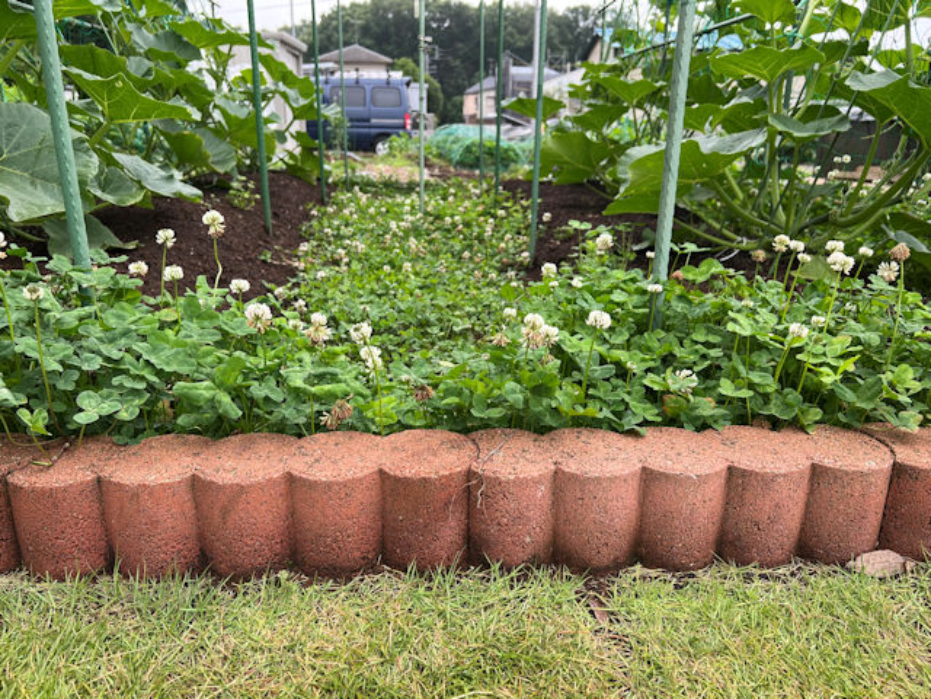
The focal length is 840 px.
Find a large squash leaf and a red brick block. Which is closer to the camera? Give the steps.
Large squash leaf: pixel (690, 166), depth ~ 121.4 cm
Red brick block: pixel (246, 504), depth ~ 79.1 cm
Comparison: 79.1 < 121.4
Closer: red brick block
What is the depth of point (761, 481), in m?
0.823
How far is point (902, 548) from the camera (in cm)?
85.8
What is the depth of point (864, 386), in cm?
89.3
